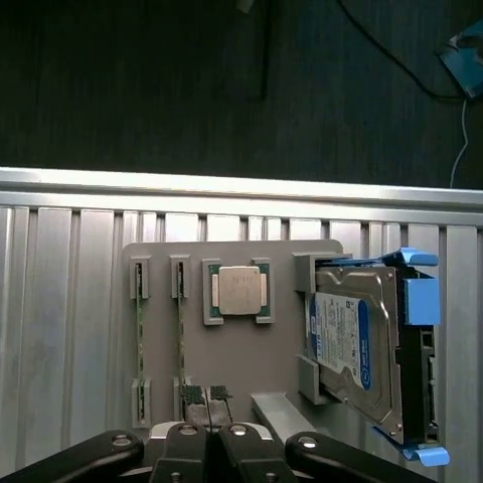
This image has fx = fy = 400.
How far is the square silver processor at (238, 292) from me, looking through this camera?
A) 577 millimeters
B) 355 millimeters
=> B
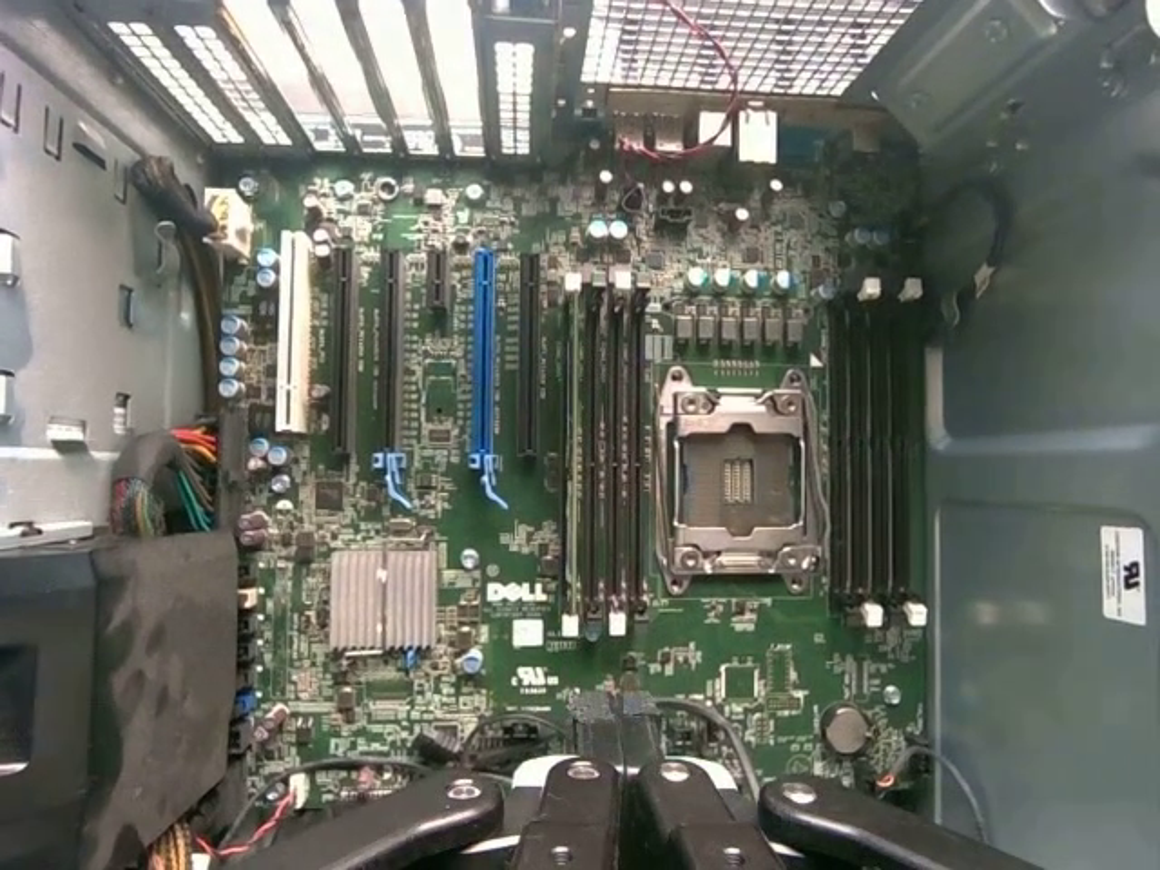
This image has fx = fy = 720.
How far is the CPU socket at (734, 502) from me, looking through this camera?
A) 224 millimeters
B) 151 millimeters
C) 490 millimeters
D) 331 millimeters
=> D
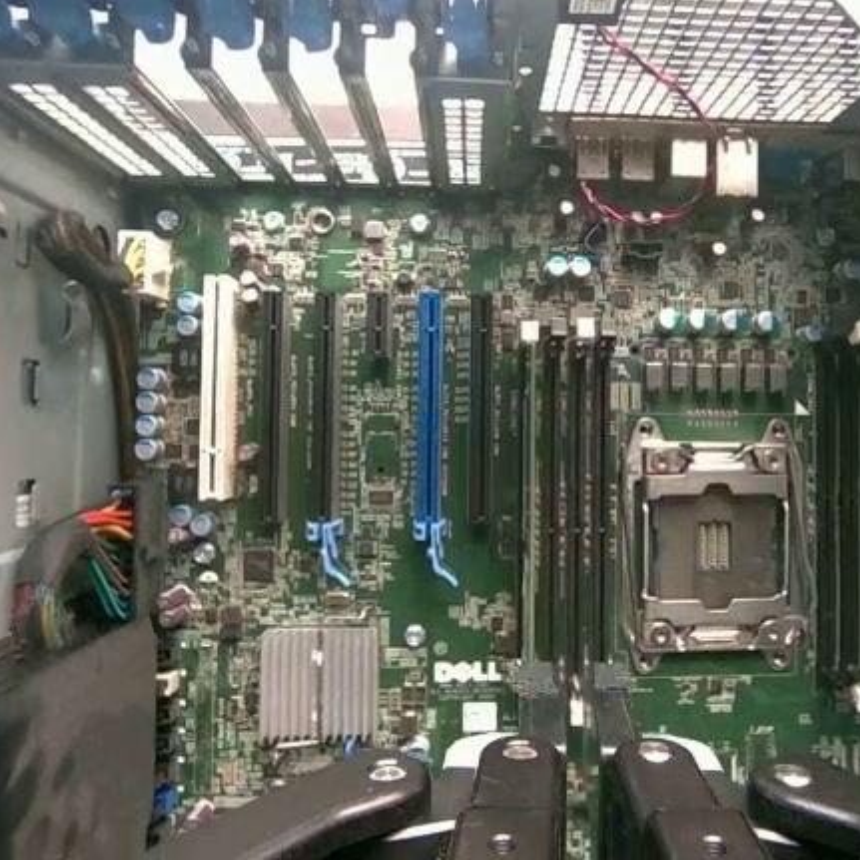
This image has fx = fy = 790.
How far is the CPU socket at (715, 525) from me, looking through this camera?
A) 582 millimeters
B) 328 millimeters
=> B
